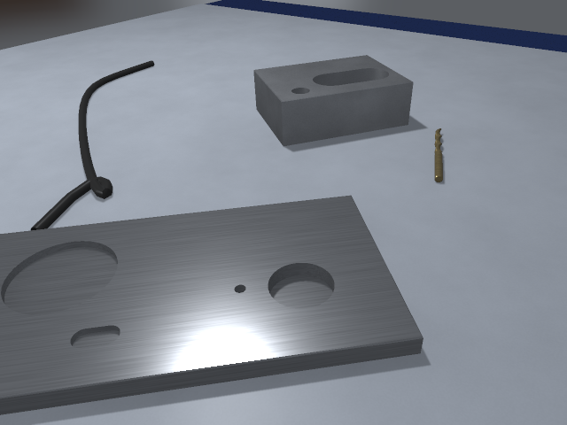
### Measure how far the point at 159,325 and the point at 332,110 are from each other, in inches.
8.5

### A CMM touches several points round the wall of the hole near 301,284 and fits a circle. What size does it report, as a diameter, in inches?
1.2

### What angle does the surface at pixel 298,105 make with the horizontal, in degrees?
90

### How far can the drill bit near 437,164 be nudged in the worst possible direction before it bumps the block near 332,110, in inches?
1.0

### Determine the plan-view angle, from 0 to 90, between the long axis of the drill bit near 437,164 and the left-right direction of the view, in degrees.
75

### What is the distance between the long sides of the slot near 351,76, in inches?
1.2

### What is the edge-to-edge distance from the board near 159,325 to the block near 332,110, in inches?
3.6

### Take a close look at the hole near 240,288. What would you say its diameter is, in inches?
0.2

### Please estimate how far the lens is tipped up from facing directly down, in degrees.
56

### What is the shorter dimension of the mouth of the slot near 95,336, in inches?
0.4

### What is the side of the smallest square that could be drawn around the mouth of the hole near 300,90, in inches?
0.5

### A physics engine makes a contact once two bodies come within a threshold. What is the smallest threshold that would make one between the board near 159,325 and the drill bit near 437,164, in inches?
2.5

